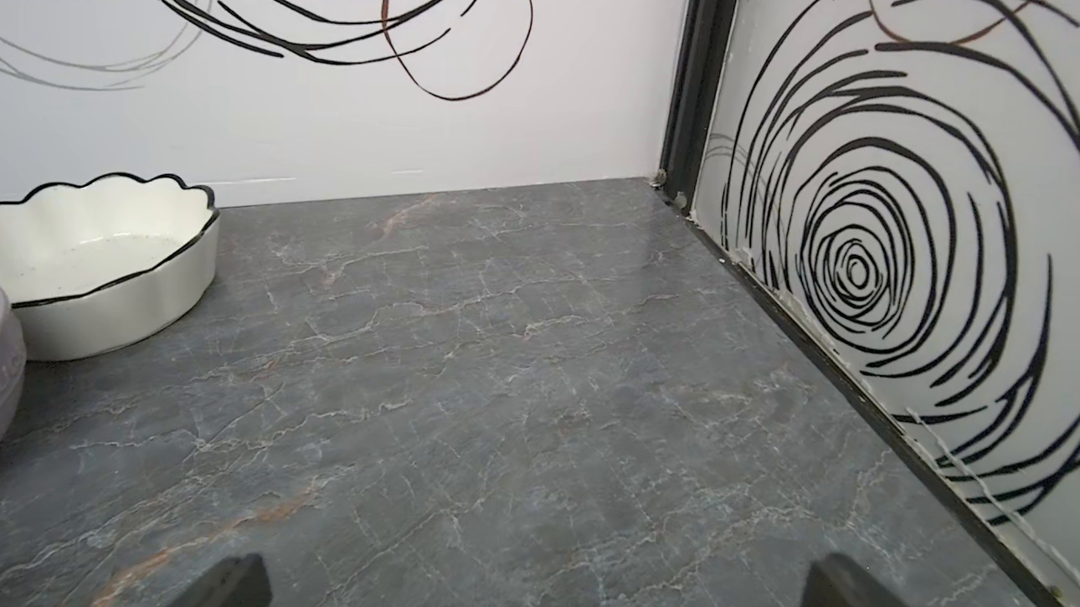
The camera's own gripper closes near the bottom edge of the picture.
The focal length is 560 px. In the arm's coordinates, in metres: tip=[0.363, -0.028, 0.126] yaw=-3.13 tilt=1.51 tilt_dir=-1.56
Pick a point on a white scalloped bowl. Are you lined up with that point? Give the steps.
White scalloped bowl: at (95, 258)
Where the gripper would land, going straight down: below the picture
Offset right in the picture ≈ -0.281 m
Offset up in the picture ≈ 0.253 m
Picture right, in the arm's axes = (cos(yaw), sin(yaw)) = (cos(-3.13), sin(-3.13)) = (-1.000, -0.012)
Picture up, in the arm's axes = (-sin(yaw), cos(yaw)) = (0.012, -1.000)
Move = offset right × picture right + offset up × picture up = -0.281 × (-1.000, -0.012) + 0.253 × (0.012, -1.000) = (0.284, -0.250) m
Goal = tip + move = (0.363, -0.028) + (0.284, -0.250) = (0.647, -0.278) m
Length of the move = √(0.284² + (-0.250)²) = 0.378 m
Lined up (within 0.02 m)? 0.378 ≥ 0.02, so no
